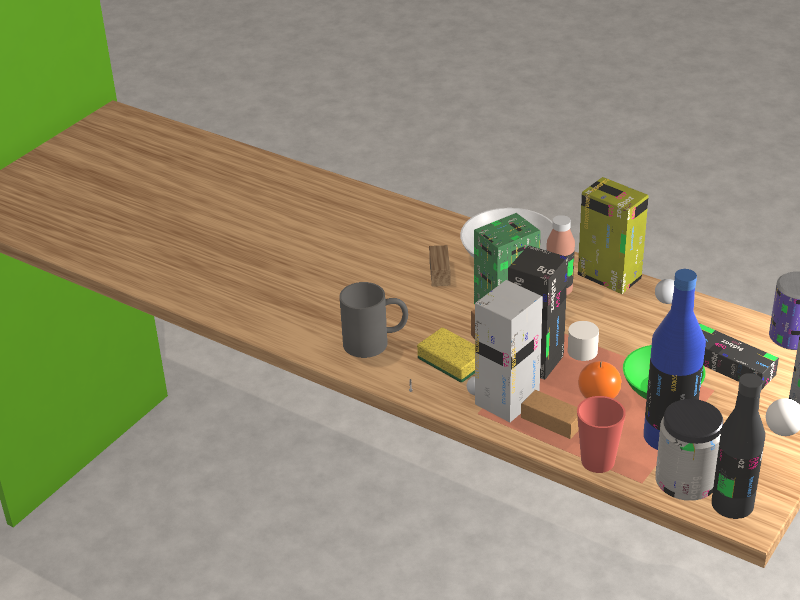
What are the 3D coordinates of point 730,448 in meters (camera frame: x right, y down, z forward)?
(0.452, 0.203, 1.954)

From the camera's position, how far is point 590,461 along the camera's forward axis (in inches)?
82.51

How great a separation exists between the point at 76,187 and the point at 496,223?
0.905m

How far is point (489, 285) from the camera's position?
2.378m

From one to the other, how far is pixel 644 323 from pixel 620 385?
0.212m

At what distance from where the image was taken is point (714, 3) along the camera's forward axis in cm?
527.6

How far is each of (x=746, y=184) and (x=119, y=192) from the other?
2.192 meters

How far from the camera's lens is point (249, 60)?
5035 mm

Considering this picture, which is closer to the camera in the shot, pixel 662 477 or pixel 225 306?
pixel 662 477

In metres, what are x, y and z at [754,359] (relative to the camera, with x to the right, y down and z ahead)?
(0.558, 0.094, 2.247)

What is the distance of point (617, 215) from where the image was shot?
2374 mm

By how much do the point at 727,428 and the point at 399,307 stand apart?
688 mm

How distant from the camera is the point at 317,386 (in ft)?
11.807

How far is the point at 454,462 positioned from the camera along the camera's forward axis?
11.026ft

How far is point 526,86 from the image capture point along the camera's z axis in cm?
481.6

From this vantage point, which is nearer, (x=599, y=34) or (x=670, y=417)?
(x=670, y=417)

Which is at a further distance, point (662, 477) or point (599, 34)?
point (599, 34)
